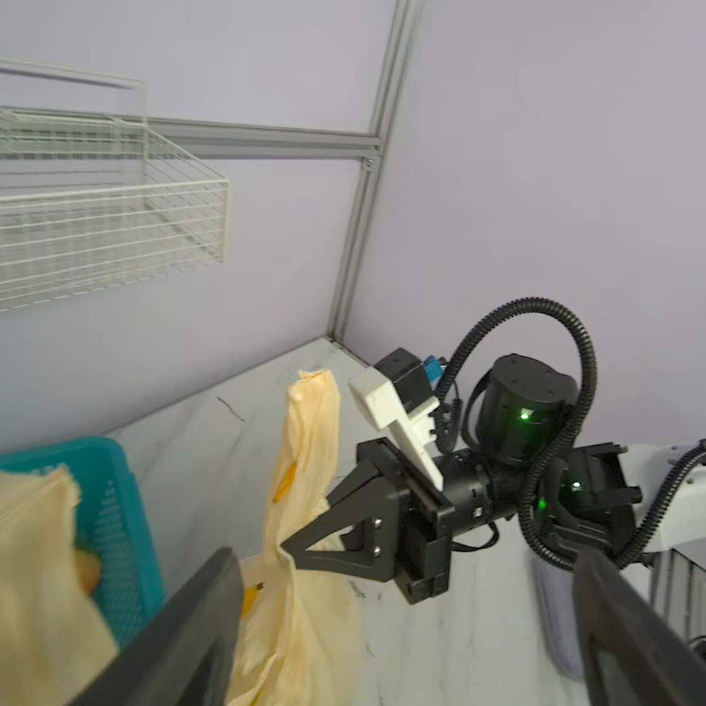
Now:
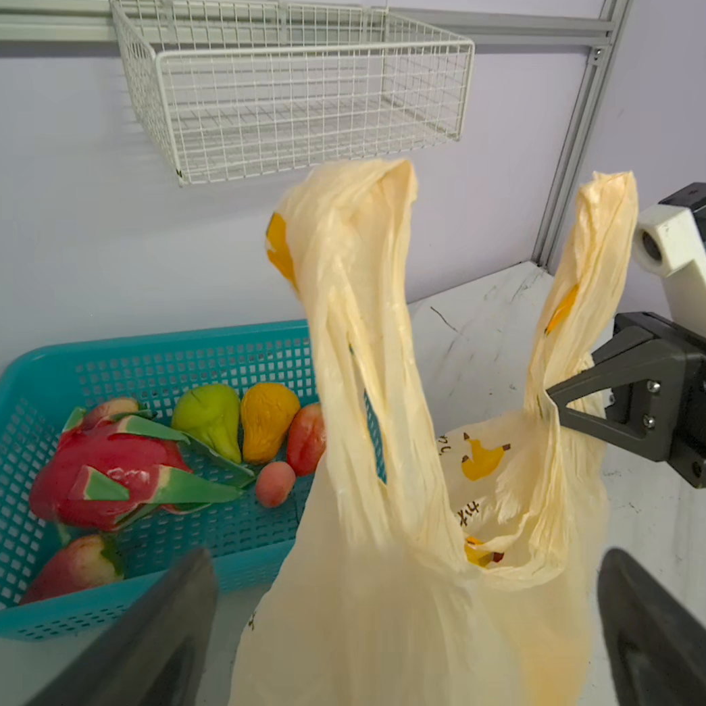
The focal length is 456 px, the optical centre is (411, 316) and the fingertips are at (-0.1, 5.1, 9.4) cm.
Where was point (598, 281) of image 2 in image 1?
[315, 455]
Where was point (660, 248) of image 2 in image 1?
[370, 413]
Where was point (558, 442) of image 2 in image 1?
[295, 589]
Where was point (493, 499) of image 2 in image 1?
[242, 648]
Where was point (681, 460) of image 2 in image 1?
[401, 579]
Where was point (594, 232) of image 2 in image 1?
[302, 422]
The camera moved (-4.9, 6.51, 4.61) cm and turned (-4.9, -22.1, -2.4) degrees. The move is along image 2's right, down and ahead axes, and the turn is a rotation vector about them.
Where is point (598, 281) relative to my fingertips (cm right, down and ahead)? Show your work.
Match in image 1: (315, 455)
Lens distortion: small, but non-square pixels can throw off triangulation
Estimated depth ≈ 22.3 cm
Right of the camera = (x − centre x) × depth ÷ focal length = (598 − 411) × 22.3 ÷ 456 = 9.1 cm
Down from the camera = (y − centre y) × depth ÷ focal length = (281 − 316) × 22.3 ÷ 456 = -1.7 cm
From the fingertips = (right, down, depth) − fingertips = (9.1, -1.7, 22.3) − (-0.1, 5.1, 9.4) = (9.2, -6.8, 12.9) cm
Would closing now pinch that exact spot? no
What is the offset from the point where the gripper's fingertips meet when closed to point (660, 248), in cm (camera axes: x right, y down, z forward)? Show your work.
Match in image 1: (370, 413)
Lens distortion: small, but non-square pixels can throw off triangulation
Estimated depth ≈ 24.2 cm
Right of the camera ≈ 13.3 cm
Down from the camera ≈ -3.4 cm
From the fingertips = (right, down, depth) − fingertips = (13.3, -3.4, 24.2) − (-0.1, 5.1, 9.4) = (13.4, -8.5, 14.8) cm
Would closing now pinch that exact spot? no
